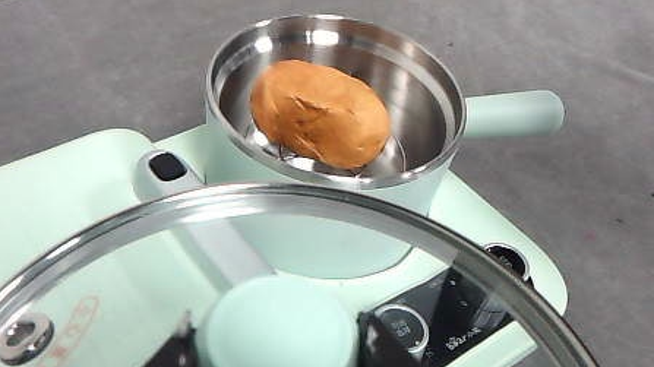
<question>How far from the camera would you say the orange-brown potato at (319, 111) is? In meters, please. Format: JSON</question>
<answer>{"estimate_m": 0.39}</answer>
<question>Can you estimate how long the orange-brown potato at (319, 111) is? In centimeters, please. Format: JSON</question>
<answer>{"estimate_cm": 9}</answer>
